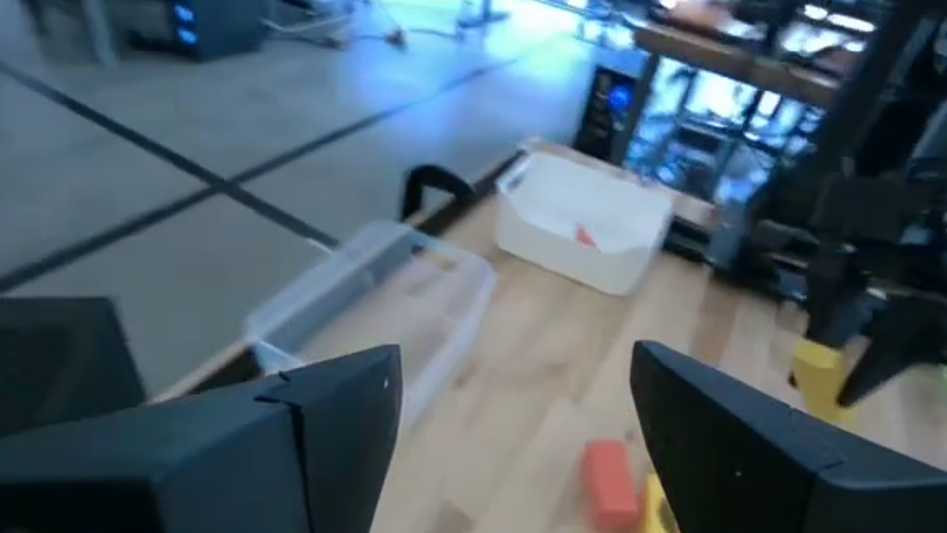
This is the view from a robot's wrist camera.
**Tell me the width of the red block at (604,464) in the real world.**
~0.037 meters

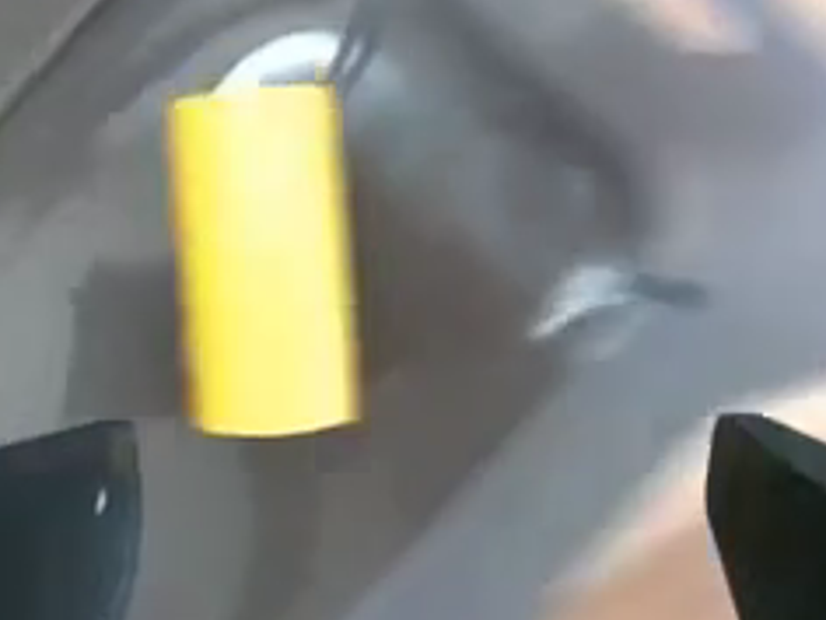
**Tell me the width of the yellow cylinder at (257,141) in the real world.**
~0.031 meters

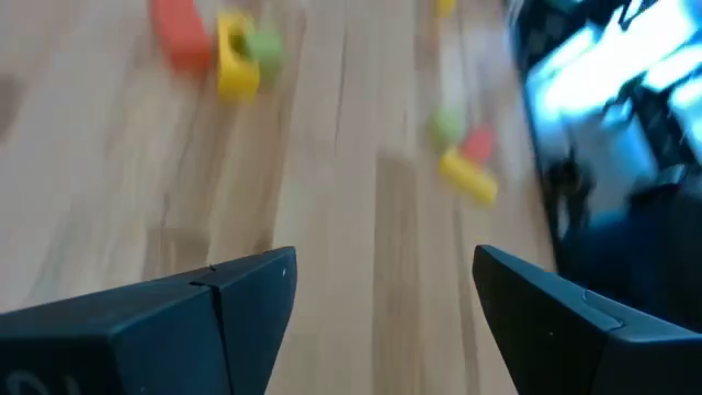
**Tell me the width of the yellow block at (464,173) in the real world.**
~0.028 meters

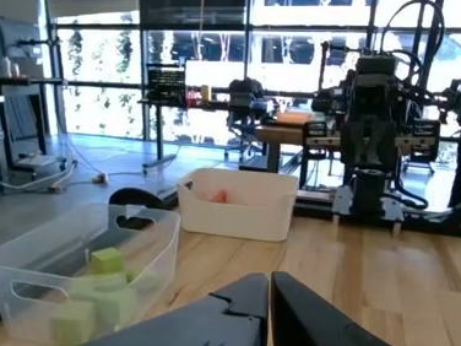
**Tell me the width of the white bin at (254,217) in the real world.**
~0.183 meters

